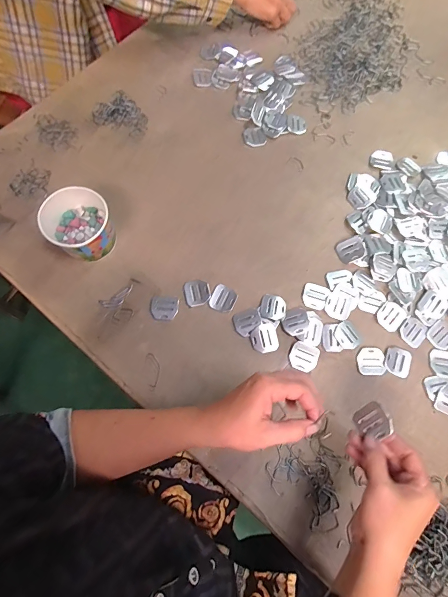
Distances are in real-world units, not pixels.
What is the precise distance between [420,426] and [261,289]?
291mm

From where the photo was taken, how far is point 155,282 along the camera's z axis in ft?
1.732

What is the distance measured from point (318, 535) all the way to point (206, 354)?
270 mm

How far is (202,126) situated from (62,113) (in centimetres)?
26.6

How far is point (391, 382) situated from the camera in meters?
0.490

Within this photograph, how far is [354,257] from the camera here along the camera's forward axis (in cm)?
54.2

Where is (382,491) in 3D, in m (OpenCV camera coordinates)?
(0.154, 0.188, 0.335)

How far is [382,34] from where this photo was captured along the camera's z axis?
707 mm

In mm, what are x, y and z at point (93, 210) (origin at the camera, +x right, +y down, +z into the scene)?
(-201, -136, 529)

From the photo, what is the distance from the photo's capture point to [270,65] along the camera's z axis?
0.679 metres

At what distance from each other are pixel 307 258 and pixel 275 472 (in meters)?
0.315

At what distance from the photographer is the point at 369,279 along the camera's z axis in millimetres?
537

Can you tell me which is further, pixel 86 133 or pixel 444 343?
pixel 86 133

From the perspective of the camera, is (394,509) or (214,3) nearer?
(394,509)

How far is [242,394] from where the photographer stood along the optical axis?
346 mm

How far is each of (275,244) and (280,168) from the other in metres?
0.150

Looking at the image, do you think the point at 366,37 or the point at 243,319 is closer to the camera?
the point at 243,319

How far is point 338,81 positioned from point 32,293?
26.35 inches

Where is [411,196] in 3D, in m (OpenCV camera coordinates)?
(0.308, -0.167, 0.566)

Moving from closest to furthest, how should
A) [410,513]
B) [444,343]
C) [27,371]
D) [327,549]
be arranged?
[410,513]
[327,549]
[444,343]
[27,371]

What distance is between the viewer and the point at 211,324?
51.3cm

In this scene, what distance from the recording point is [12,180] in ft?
1.897

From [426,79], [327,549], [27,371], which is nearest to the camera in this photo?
[327,549]
